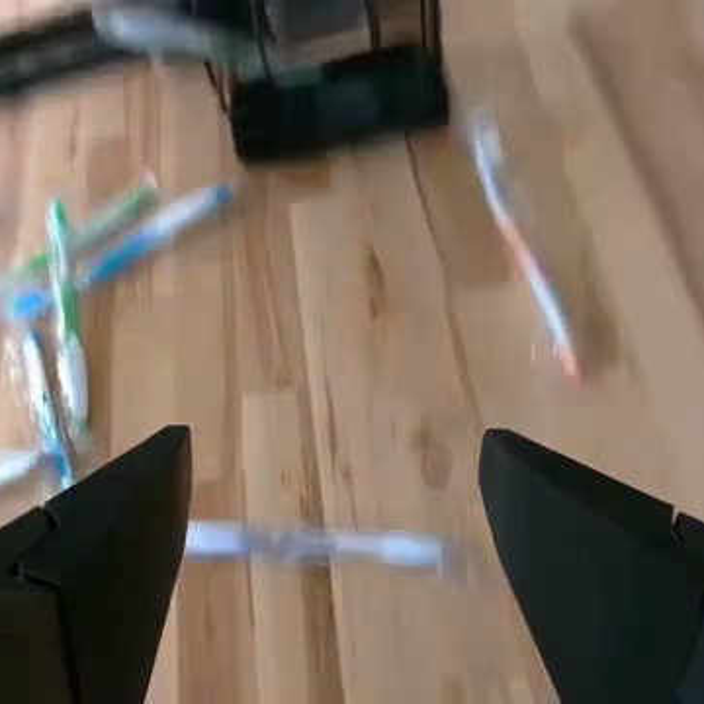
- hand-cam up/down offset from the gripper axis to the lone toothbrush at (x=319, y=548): 159 mm down
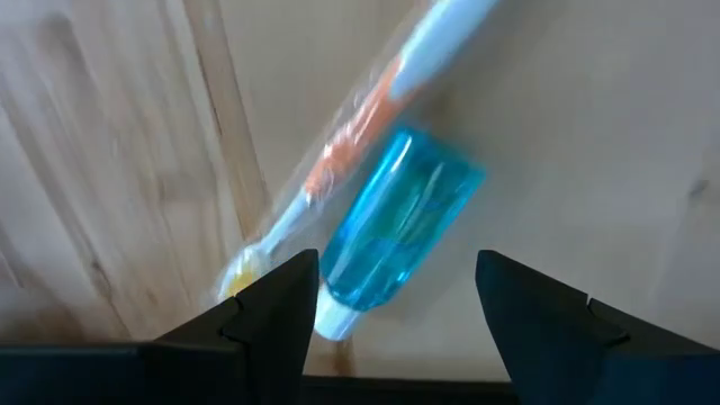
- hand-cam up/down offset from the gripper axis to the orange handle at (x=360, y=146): 29 mm up
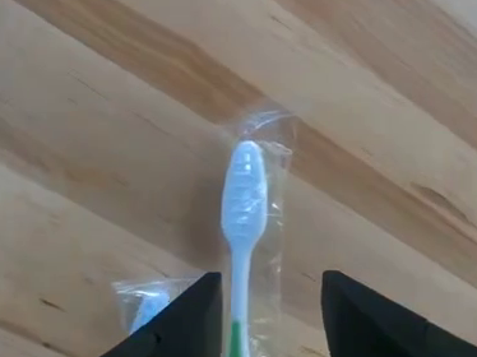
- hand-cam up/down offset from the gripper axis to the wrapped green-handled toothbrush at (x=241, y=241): 8 mm up
